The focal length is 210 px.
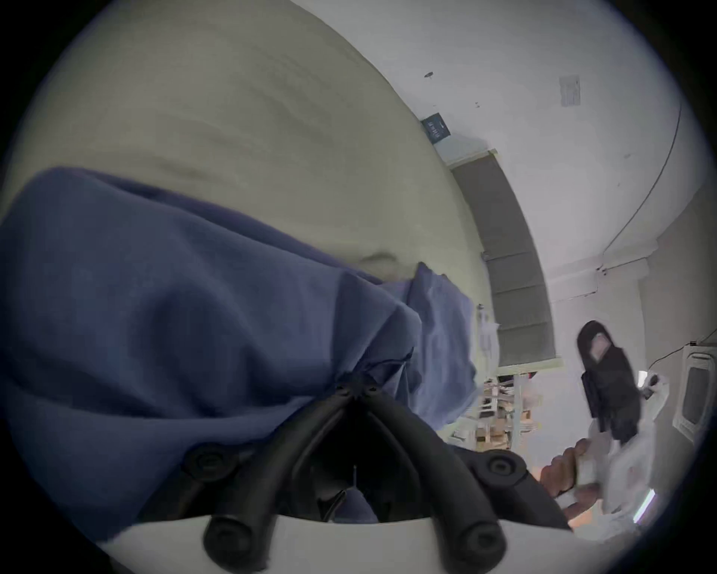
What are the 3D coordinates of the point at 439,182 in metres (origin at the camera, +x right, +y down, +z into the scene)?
(0.248, -0.326, 0.571)

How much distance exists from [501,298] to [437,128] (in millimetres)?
933

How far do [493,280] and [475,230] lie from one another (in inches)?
9.75

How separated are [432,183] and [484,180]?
0.76 m

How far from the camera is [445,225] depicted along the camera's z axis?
445 millimetres

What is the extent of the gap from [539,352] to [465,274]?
1.999ft

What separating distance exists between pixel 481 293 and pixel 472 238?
0.809 feet

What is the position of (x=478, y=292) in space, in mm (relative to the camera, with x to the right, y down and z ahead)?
(391, 14, 627)

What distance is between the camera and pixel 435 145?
99.2 cm

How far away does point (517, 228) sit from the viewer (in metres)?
0.81

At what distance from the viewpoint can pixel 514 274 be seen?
2.600 feet

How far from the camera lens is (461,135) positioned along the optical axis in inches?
35.74

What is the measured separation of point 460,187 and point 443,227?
815mm

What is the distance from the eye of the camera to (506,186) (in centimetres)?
86.1

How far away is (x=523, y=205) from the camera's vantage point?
4.470 ft

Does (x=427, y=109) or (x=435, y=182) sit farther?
(x=427, y=109)

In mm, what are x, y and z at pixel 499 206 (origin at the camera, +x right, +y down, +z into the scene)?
(709, -414, 872)

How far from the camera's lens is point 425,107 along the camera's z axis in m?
0.76

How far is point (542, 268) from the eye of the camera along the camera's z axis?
72.3 centimetres
